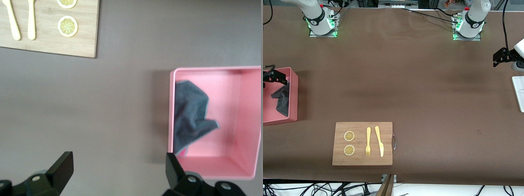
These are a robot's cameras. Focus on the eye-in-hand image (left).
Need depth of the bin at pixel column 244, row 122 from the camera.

~47.8 centimeters

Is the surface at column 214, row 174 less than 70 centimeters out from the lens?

yes

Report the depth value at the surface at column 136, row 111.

~53.4 centimeters

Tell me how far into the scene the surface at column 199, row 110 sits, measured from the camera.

~50.8 centimeters

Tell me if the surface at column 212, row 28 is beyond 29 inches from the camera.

no

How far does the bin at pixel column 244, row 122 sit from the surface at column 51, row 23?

~66.0 centimeters

